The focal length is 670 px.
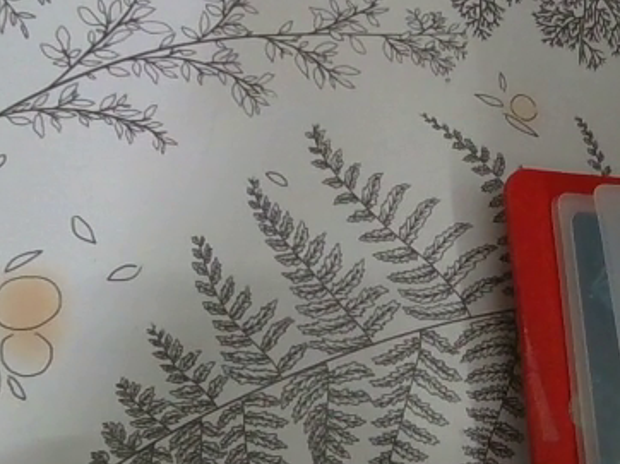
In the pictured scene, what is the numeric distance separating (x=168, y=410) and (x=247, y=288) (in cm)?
3.0

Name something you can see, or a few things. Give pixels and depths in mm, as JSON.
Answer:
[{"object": "teal credit card", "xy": [610, 430], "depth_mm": 142}]

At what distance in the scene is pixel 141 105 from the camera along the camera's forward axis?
148mm

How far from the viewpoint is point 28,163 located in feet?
0.457

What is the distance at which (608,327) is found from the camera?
148 millimetres

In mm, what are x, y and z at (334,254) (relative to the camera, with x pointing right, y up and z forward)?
(6, -5, 150)

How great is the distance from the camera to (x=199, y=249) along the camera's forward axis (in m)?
0.143

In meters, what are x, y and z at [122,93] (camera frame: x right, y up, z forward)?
(-0.041, 0.030, 0.147)

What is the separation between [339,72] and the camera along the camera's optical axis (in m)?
0.161

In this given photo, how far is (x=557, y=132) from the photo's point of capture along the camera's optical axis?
17.1cm

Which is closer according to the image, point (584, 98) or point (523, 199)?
point (523, 199)

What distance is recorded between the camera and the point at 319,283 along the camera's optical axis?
0.148 m

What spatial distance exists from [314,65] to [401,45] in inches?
0.94

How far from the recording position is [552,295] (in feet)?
0.482

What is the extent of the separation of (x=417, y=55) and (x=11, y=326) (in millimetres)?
112
